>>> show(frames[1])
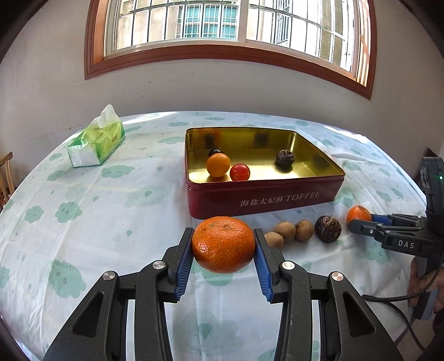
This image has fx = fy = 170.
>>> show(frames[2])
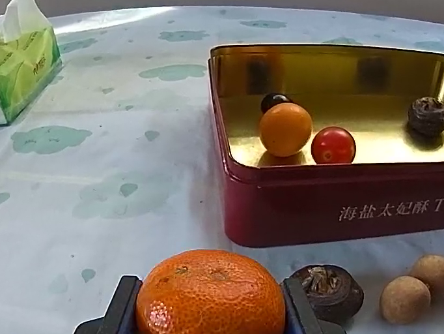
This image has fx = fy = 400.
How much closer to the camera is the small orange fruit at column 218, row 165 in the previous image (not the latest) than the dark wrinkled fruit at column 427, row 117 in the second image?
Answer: 4.1 cm
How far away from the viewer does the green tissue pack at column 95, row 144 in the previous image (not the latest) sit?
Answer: 25.9 cm
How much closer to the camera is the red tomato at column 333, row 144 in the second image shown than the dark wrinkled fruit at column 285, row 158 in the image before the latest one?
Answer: 4.9 cm
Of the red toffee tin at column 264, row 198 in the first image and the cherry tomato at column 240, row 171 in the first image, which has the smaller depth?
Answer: the red toffee tin
